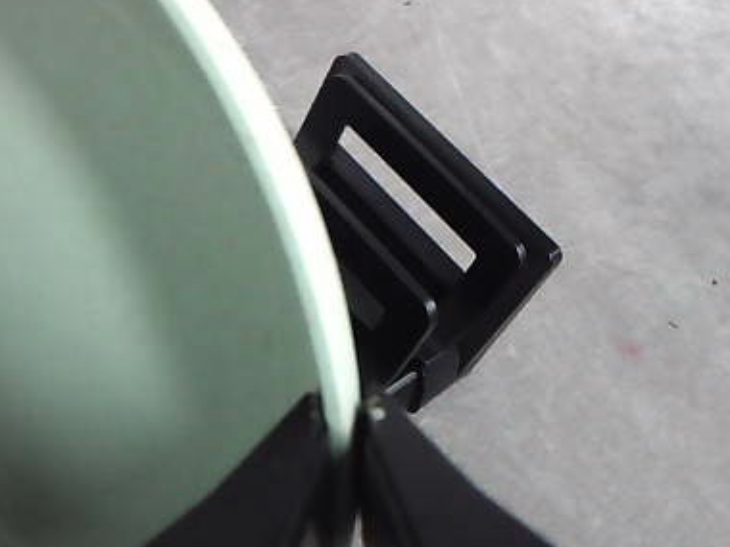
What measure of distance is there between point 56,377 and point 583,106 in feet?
1.42

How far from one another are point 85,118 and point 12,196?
3.0cm

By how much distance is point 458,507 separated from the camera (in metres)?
0.09

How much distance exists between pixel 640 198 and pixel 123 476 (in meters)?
0.40

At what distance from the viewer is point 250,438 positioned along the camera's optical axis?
6.06 inches

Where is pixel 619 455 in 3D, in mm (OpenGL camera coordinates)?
(108, -77, -377)

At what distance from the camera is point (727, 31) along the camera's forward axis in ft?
2.23

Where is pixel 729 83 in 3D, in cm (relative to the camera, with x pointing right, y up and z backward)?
(26.0, 13.6, -62.8)

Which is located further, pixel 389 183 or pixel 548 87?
pixel 548 87

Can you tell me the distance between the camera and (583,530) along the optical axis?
34.6 centimetres

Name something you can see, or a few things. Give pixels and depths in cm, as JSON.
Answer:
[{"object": "rack", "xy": [435, 250], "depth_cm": 33.5}]

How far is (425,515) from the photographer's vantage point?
0.09 metres

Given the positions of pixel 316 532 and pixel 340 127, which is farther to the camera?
pixel 340 127

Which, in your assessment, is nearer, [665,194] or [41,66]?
[41,66]

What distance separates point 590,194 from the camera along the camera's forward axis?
0.49 m

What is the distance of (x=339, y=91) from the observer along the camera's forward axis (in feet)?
1.15

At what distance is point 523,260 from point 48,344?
7.31 inches

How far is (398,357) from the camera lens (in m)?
0.32
